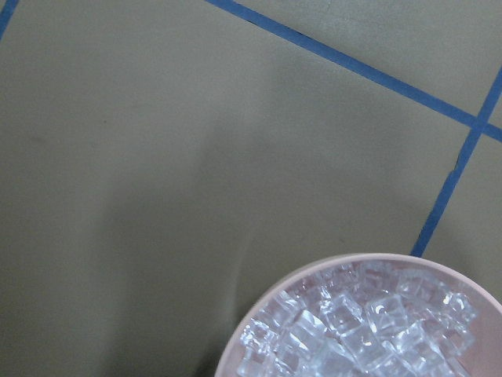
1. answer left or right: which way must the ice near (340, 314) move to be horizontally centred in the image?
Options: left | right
left
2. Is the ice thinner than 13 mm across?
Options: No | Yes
No
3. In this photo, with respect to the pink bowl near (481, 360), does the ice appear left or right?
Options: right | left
left
